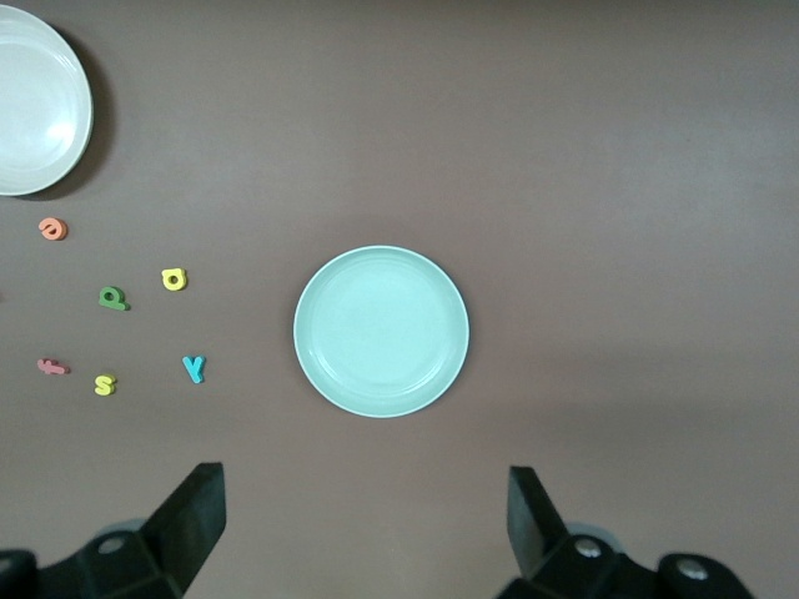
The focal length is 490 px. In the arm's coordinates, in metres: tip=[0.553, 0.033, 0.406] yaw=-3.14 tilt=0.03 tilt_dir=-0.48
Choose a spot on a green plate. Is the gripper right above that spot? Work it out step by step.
Green plate: pixel (381, 331)
Where the gripper would land: (400, 317)
Offset right in the picture ≈ -0.023 m
Offset up in the picture ≈ -0.016 m
Picture right, in the arm's axes = (cos(yaw), sin(yaw)) = (cos(-3.14), sin(-3.14)) = (-1.000, -0.002)
Picture up, in the arm's axes = (-sin(yaw), cos(yaw)) = (0.002, -1.000)
Move = offset right × picture right + offset up × picture up = -0.023 × (-1.000, -0.002) + (-0.016) × (0.002, -1.000) = (0.023, 0.016) m
Goal = tip + move = (0.553, 0.033) + (0.023, 0.016) = (0.576, 0.049) m
Distance to move = √(0.023² + 0.016²) = 0.028 m
Lined up (within 0.02 m)? 0.028 ≥ 0.02, so no
